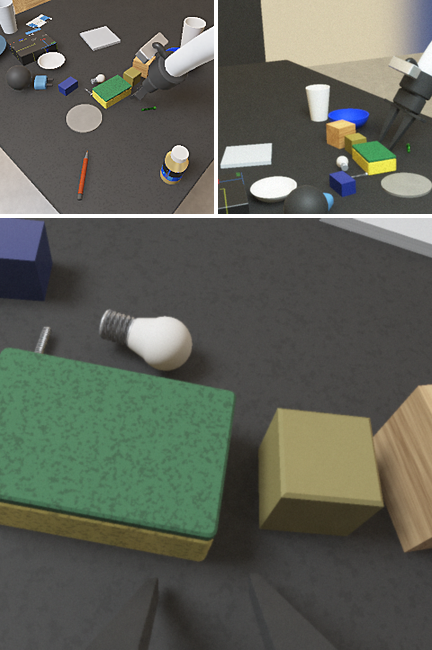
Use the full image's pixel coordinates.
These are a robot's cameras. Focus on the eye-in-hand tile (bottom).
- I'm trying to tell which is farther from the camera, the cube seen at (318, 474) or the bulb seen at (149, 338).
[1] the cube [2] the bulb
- [2] the bulb
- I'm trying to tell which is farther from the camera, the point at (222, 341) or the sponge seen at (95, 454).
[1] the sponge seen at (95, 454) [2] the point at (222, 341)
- [2] the point at (222, 341)
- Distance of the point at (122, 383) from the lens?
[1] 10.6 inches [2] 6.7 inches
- [2] 6.7 inches
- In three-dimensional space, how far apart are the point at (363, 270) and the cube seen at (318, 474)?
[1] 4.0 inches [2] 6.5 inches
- [2] 6.5 inches
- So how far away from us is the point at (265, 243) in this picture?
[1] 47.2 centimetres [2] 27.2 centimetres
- [2] 27.2 centimetres
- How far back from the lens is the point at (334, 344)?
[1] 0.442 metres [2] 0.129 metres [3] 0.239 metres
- [3] 0.239 metres
